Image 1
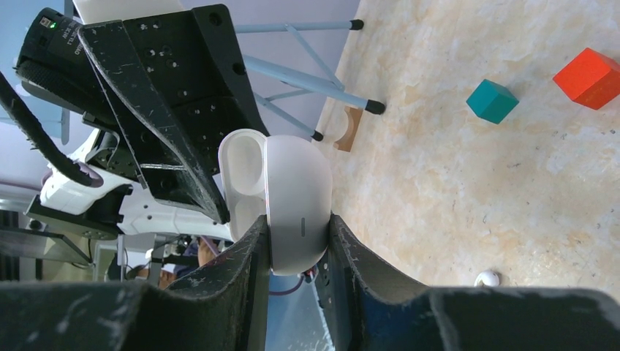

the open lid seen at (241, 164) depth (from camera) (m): 0.13
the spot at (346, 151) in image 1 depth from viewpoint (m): 0.56
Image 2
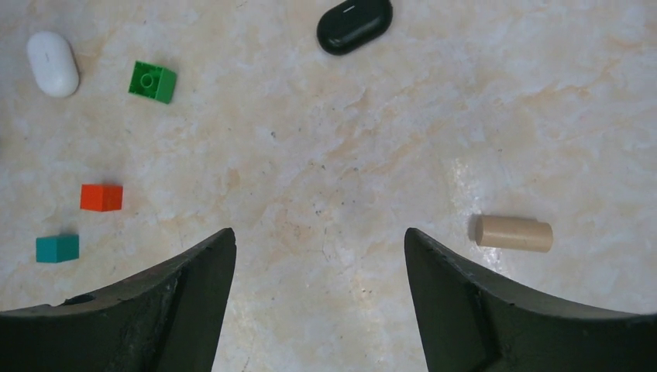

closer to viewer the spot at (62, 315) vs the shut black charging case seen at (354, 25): spot at (62, 315)
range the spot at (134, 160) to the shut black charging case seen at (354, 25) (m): 0.25
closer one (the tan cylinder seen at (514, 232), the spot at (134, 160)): tan cylinder seen at (514, 232)
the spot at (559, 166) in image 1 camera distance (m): 0.22
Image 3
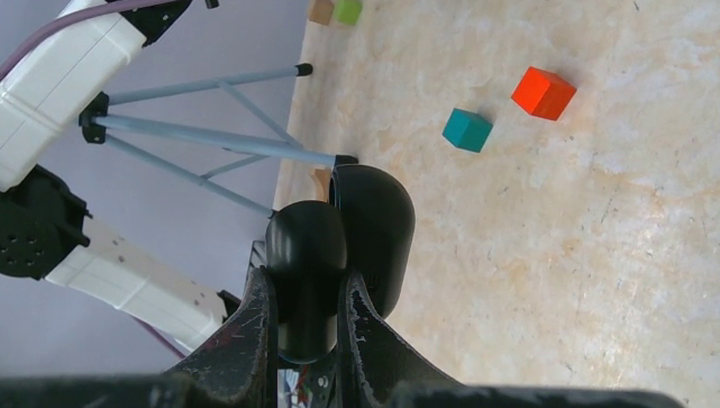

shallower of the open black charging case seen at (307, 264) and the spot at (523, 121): open black charging case seen at (307, 264)
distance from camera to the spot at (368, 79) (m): 0.59
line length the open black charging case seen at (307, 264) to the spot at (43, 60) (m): 0.33
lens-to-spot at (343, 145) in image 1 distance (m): 0.57
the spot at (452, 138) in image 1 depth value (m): 0.33
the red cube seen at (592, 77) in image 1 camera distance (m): 0.19
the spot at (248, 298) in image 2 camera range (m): 0.32
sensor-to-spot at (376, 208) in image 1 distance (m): 0.44
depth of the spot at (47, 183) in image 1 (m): 0.41
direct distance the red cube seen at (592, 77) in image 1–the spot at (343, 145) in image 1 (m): 0.39
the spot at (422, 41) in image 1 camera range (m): 0.41
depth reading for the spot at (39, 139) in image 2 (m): 0.36
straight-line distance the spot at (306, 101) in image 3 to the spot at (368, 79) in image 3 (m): 0.19
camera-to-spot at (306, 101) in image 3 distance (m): 0.76
